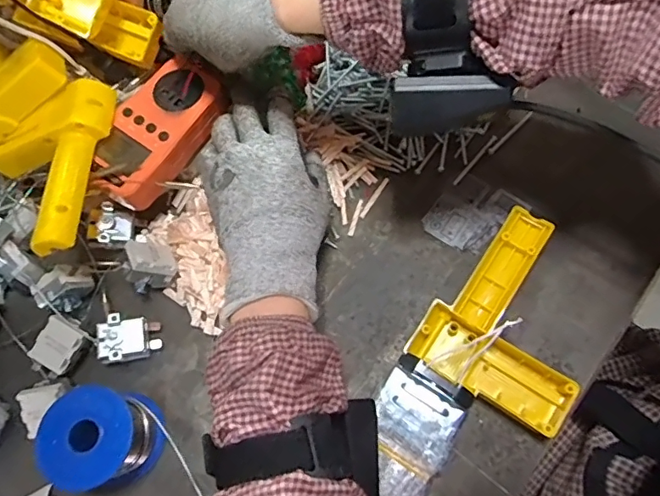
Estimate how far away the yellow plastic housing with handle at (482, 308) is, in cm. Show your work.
Endpoints: (552, 223), (451, 383)
Real span ≈ 14.6 cm
Apparent span = sqrt((552 - 451)^2 + (383 - 223)^2) = 189 px
Focal length ≈ 500 px
Distance from the camera = focal length * real span / apparent span = 500 * 14.6 / 189 = 38.6 cm
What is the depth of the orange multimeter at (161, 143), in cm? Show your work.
Endpoints: (213, 69), (104, 193)
Real span ≈ 13.8 cm
Apparent span = sqrt((213 - 104)^2 + (193 - 69)^2) = 165 px
Distance from the camera = focal length * real span / apparent span = 500 * 13.8 / 165 = 41.8 cm
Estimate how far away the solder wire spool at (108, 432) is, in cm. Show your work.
Endpoints: (35, 440), (167, 440)
Real span ≈ 9.3 cm
Apparent span = 167 - 35 = 132 px
Distance from the camera = focal length * real span / apparent span = 500 * 9.3 / 132 = 35.2 cm
